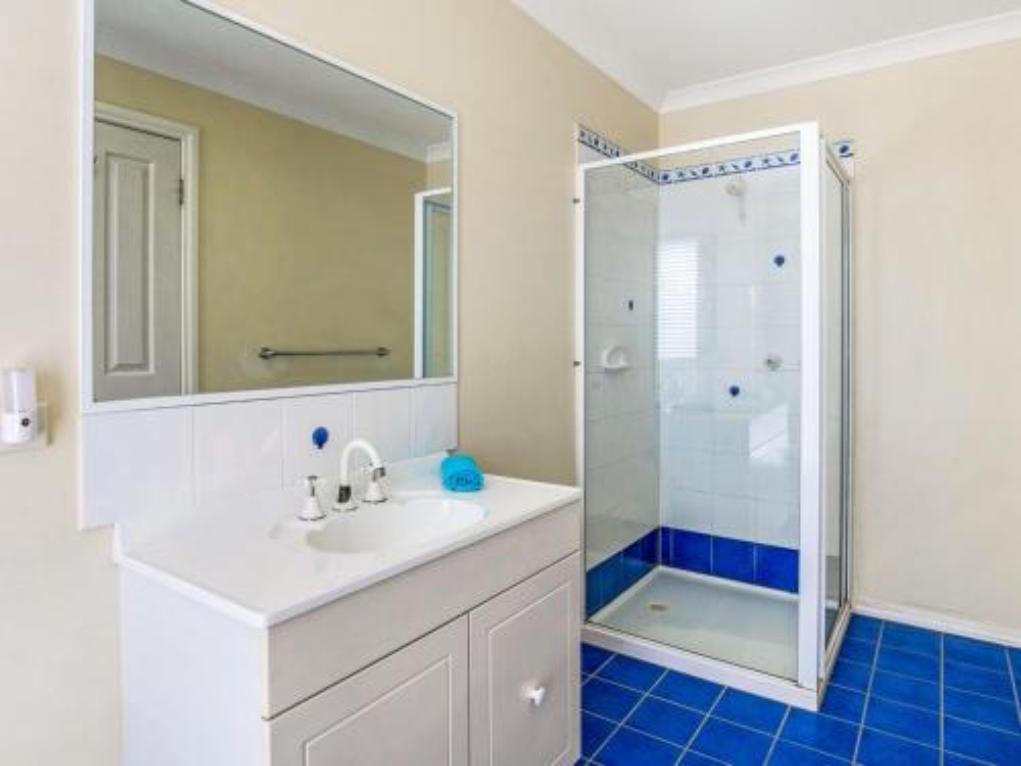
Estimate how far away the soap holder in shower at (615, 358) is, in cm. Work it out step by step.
Opposite edges: (600, 359), (628, 359)
Real span ≈ 12.0 cm
Span in pixels = 628 − 600 = 28 px
Focal length ≈ 670 px
Depth = focal length × real span / span in pixels = 670 × 12.0 / 28 = 287.1 cm
